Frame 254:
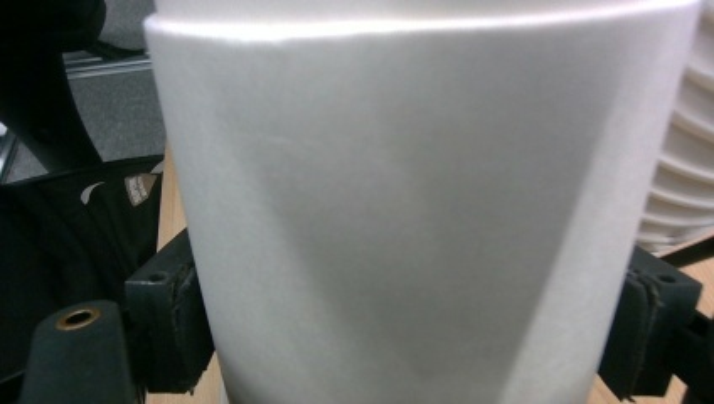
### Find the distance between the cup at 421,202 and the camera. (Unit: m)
0.043

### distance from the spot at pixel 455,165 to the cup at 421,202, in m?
0.006

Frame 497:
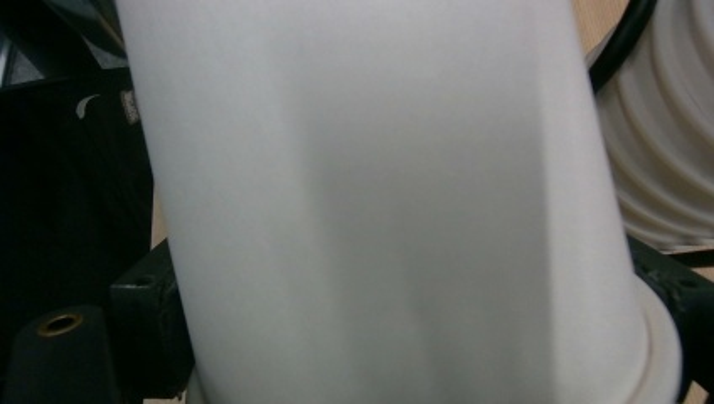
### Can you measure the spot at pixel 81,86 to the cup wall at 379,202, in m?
0.388

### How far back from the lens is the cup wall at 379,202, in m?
0.054

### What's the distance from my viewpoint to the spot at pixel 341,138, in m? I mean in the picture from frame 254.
0.041

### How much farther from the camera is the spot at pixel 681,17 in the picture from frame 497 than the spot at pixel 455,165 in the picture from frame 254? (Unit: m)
0.051

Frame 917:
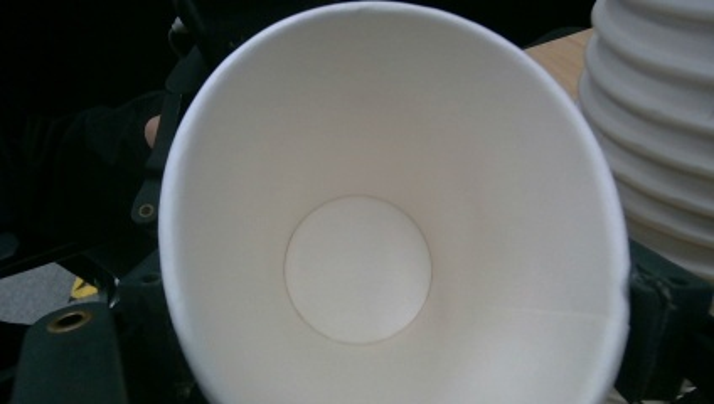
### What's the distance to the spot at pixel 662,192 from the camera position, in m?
0.100

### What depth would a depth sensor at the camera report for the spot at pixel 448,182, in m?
0.098

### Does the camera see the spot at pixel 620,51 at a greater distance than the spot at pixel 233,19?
No.

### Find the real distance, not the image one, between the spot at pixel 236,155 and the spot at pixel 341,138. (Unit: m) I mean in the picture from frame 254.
0.014

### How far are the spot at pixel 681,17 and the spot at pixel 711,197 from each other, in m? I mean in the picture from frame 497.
0.051

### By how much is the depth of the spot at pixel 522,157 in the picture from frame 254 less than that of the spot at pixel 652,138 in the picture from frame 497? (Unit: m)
0.062

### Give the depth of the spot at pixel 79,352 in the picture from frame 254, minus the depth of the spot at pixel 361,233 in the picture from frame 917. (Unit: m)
-0.059

